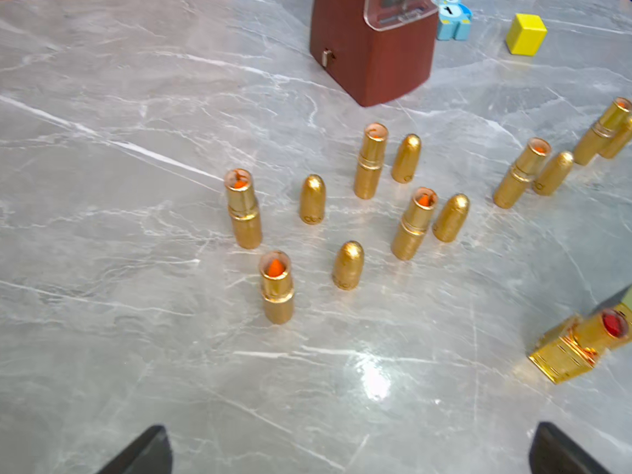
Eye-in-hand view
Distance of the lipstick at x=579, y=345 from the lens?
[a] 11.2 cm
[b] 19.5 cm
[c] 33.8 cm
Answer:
b
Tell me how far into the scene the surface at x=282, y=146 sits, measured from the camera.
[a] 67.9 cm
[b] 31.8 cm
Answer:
b
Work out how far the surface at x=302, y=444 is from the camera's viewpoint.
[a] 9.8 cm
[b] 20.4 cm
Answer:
b
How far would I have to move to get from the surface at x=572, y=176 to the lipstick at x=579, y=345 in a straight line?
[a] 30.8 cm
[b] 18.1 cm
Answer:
b
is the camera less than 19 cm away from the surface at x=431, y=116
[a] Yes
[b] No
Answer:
b
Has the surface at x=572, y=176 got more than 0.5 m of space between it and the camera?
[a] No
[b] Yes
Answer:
a
